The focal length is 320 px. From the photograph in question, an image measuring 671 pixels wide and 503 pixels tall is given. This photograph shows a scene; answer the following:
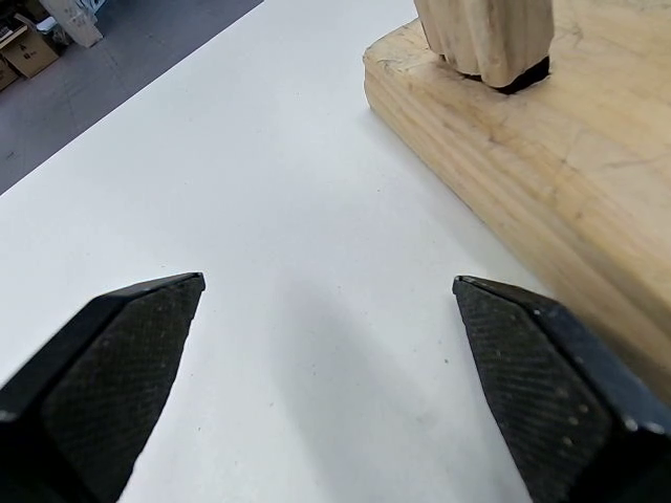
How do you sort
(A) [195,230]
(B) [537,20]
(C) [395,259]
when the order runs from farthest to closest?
(A) [195,230], (C) [395,259], (B) [537,20]

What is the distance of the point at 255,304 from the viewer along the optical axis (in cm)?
12.4

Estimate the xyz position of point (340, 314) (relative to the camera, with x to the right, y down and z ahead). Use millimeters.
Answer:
(2, 16, 111)

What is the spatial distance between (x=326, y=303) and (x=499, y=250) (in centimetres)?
6.1

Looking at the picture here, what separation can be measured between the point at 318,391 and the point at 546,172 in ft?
0.290

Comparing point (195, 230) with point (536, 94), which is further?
point (195, 230)

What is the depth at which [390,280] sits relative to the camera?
112 mm

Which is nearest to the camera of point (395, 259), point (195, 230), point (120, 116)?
point (395, 259)

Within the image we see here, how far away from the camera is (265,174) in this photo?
16.1 centimetres

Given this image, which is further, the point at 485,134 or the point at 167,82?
the point at 167,82

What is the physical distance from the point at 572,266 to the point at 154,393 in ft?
0.350

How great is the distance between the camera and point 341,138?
0.156 m

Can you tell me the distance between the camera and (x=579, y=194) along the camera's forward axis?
0.076 m

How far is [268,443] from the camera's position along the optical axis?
3.83 inches

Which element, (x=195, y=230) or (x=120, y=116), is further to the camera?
(x=120, y=116)

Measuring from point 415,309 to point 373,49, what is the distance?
0.101 metres

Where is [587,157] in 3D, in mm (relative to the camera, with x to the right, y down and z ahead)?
(62, -27, 79)

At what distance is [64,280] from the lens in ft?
0.558

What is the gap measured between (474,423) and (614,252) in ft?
0.173

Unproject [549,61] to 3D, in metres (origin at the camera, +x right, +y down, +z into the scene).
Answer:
(0.066, -0.063, 0.097)

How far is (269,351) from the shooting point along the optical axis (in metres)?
0.113

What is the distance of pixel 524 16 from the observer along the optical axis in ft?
0.254

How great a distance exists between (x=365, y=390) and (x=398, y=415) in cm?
1.2
